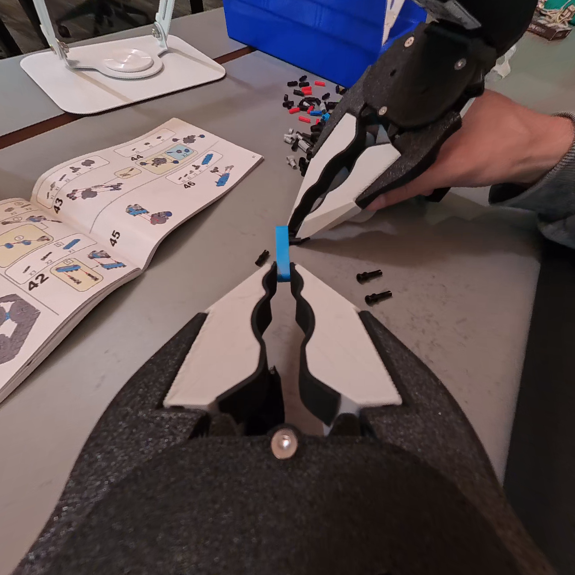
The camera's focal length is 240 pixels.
depth of the grey table seen at (x=435, y=342)
(in millimeters)
The depth is 191 mm.
For this image, determine the depth of the blue bin seen at (x=298, y=28). (in millimeters)
It's about 360 mm away.
Estimate how far the blue beam seen at (x=281, y=255) lies from the blue bin seen at (x=298, y=28) in the physical scene. (in millimeters)
About 425 mm.
